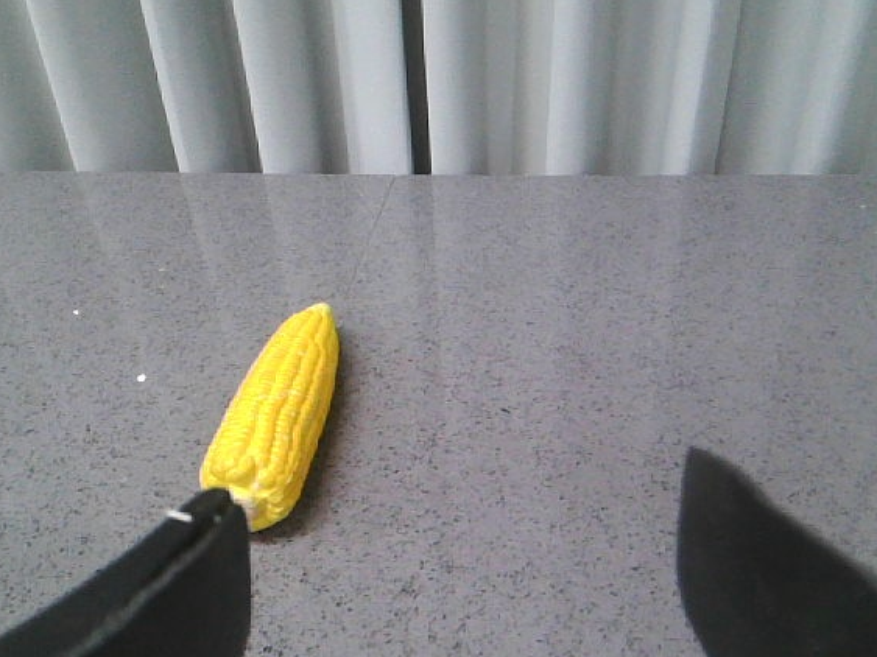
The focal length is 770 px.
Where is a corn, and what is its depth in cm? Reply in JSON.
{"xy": [262, 450], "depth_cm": 35.7}
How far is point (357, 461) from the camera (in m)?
0.416
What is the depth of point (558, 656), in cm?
31.6
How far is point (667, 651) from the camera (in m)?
0.317
